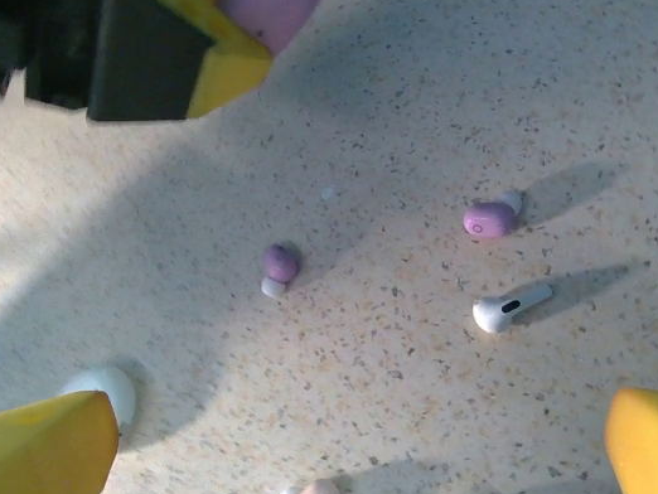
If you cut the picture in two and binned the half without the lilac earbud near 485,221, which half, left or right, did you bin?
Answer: Left
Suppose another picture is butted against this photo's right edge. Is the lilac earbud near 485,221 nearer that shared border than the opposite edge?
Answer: Yes
